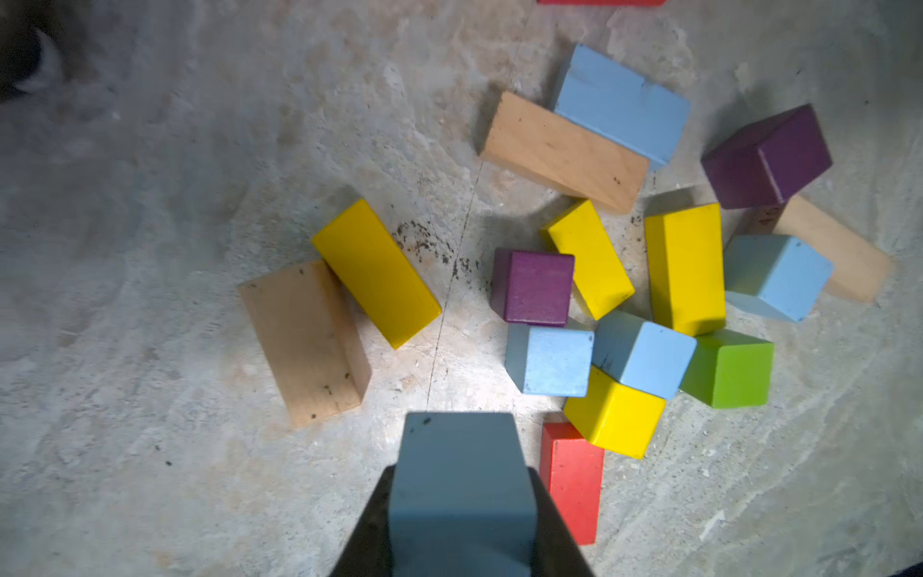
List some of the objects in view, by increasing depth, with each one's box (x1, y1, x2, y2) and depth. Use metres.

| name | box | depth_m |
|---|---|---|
| natural wooden block | [238, 261, 371, 428] | 0.129 |
| purple block | [490, 248, 575, 326] | 0.137 |
| purple block | [702, 104, 833, 209] | 0.140 |
| yellow block | [312, 200, 442, 349] | 0.141 |
| natural wooden block | [481, 92, 649, 214] | 0.142 |
| yellow block | [564, 366, 667, 459] | 0.150 |
| green block | [680, 329, 774, 409] | 0.153 |
| yellow block | [645, 203, 726, 336] | 0.158 |
| yellow block | [542, 200, 635, 320] | 0.158 |
| red block | [540, 423, 605, 545] | 0.169 |

